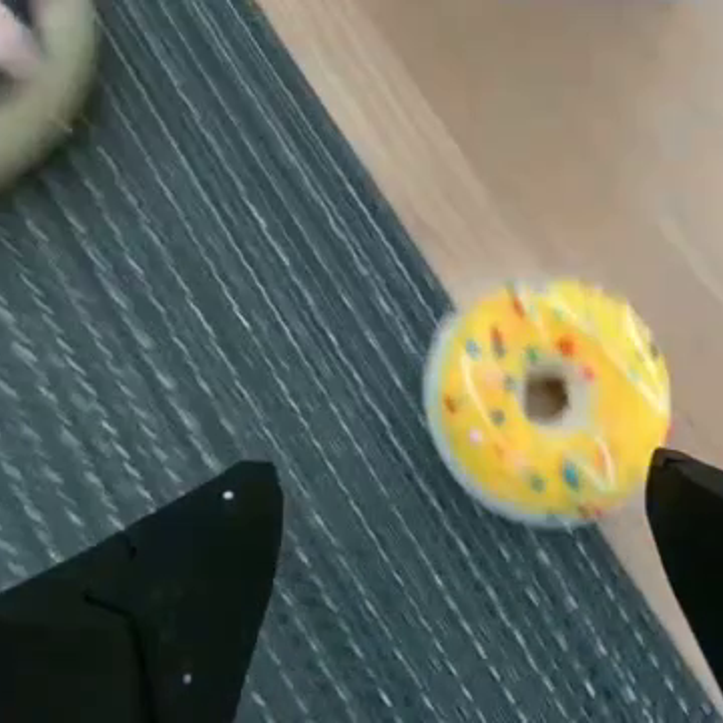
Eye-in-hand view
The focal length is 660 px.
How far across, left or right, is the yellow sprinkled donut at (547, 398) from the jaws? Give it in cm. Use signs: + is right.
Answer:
1.6
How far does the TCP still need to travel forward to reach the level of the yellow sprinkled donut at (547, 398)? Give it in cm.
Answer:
1.8
